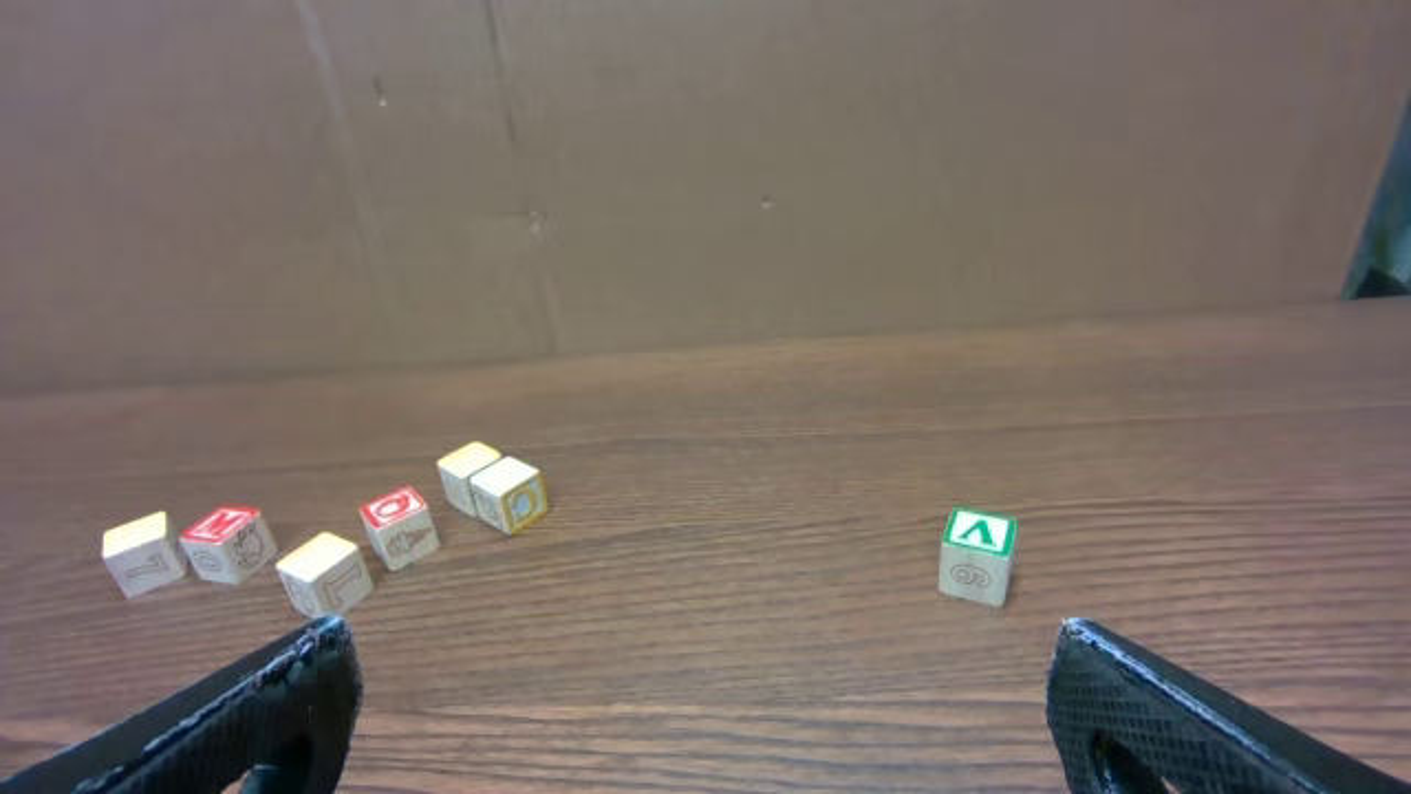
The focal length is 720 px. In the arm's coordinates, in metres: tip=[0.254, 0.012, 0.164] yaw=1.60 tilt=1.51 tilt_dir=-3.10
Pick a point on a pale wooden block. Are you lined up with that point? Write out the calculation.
Pale wooden block: at (144, 561)
Going straight down, the gripper lands: below the image
Error right in the image ≈ -0.329 m
Error up in the image ≈ 0.233 m
Image right, in the arm's axes = (cos(yaw), sin(yaw)) = (cos(1.60), sin(1.60)) = (-0.029, 1.000)
Image up, in the arm's axes = (-sin(yaw), cos(yaw)) = (-1.000, -0.029)
Move = error right × image right + error up × image up = -0.329 × (-0.029, 1.000) + 0.233 × (-1.000, -0.029) = (-0.223, -0.336) m
New position = tip + move = (0.254, 0.012) + (-0.223, -0.336) = (0.031, -0.324) m
Distance to move = √((-0.223)² + (-0.336)²) = 0.403 m
Lined up (within 0.02 m)? 0.403 ≥ 0.02, so no
